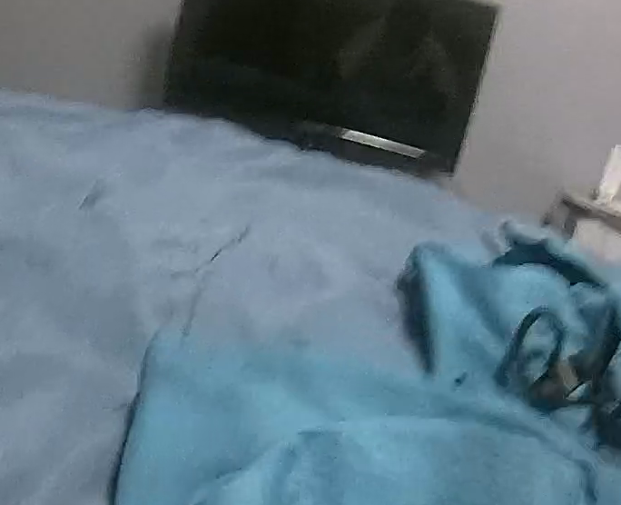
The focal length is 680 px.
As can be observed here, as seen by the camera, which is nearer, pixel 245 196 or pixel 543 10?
pixel 245 196

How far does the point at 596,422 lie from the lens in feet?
1.245

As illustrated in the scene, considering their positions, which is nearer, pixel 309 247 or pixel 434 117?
pixel 309 247

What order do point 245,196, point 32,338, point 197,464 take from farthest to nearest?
point 245,196 > point 32,338 > point 197,464

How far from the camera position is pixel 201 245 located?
49.4 centimetres

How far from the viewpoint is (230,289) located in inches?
17.20

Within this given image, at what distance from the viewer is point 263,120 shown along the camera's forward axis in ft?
5.400

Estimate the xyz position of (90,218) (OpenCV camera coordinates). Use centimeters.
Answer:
(-16.3, -2.9, 48.9)

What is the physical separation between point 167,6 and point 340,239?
1383 mm

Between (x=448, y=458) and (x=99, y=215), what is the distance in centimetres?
36.0

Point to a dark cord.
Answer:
(593,380)

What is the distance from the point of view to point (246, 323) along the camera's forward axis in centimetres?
39.7

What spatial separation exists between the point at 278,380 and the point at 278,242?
26.5 cm

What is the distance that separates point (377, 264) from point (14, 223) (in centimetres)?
29.0

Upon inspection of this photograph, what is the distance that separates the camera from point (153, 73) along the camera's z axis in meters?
1.775

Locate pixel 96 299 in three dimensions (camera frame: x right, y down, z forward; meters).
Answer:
(-0.123, 0.025, 0.377)

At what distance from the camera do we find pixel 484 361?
1.334ft

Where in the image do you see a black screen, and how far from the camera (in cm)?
(330, 53), 159.3 cm

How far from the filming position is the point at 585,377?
0.389m
